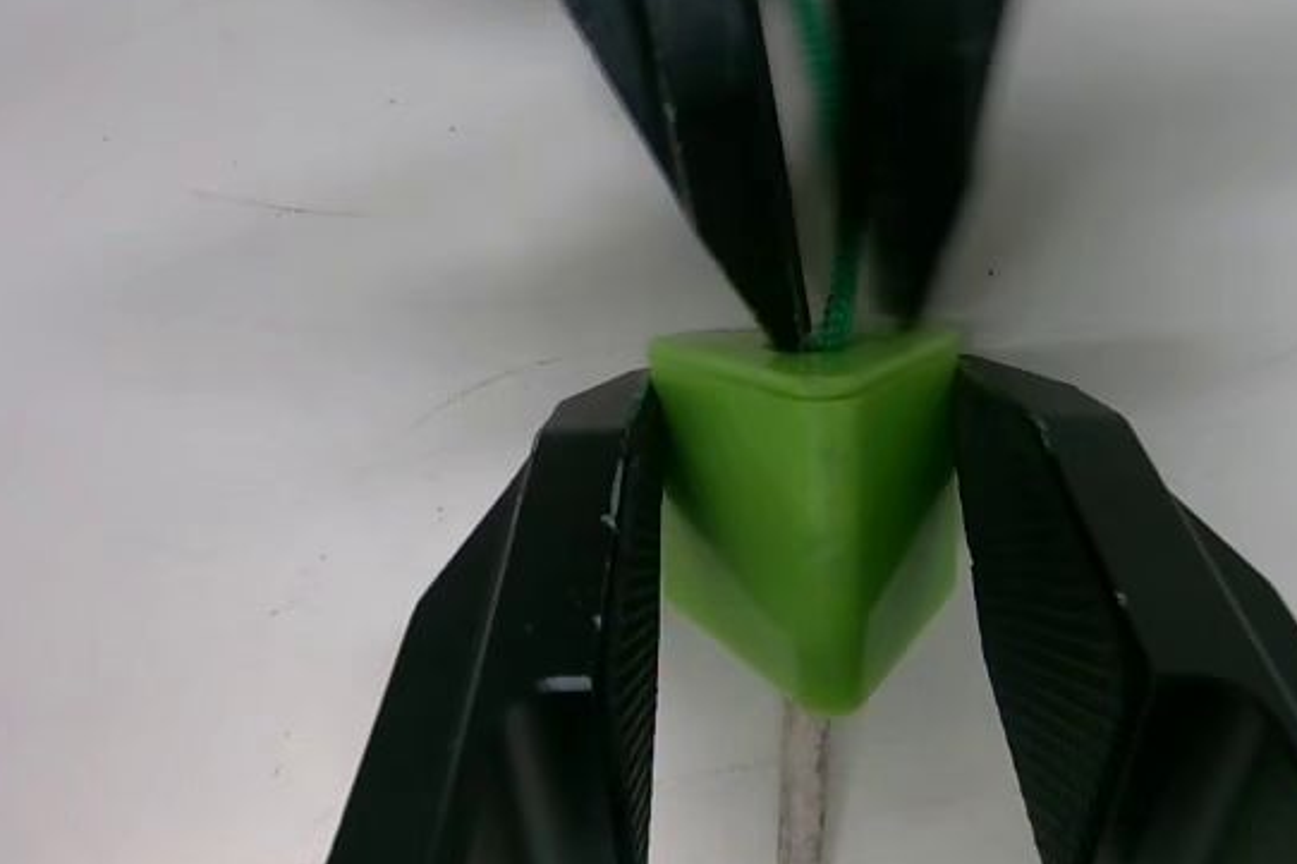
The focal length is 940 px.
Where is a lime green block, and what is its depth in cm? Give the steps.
Position in the image: (807, 513)
Opposite edges: (805, 354), (809, 706)
Size in the image = √((809 − 805)² + (706 − 354)²) = 352 px
Actual size ≈ 3.2 cm
Distance from the camera = focal length × actual size ÷ size in the image = 940 × 3.2 ÷ 352 = 8.5 cm
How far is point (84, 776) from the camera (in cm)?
10.6
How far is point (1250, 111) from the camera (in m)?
0.10
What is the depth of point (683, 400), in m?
0.09
